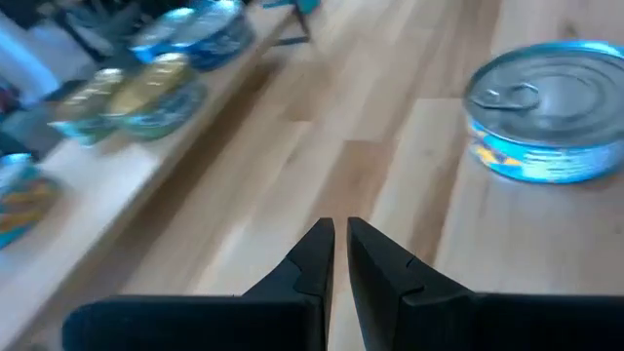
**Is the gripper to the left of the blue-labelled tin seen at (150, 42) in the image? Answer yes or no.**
No

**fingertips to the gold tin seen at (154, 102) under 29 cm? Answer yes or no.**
Yes

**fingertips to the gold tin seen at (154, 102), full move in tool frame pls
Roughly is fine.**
It's 14 cm left, 3 cm up and 16 cm forward.

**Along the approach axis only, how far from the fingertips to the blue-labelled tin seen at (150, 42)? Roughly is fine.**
Something like 29 cm.

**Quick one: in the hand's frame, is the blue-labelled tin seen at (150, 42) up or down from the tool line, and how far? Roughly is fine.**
Shift 8 cm up.

